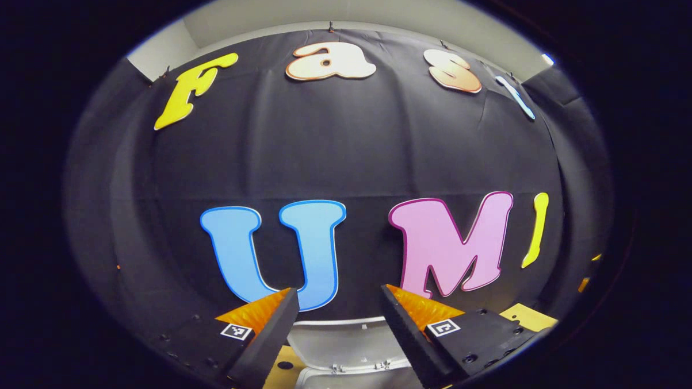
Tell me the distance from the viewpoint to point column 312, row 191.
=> 0.347 meters
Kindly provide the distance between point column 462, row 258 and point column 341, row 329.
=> 0.359 meters
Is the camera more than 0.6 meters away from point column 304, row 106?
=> nope
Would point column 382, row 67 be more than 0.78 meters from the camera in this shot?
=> nope
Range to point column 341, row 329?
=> 0.348 meters
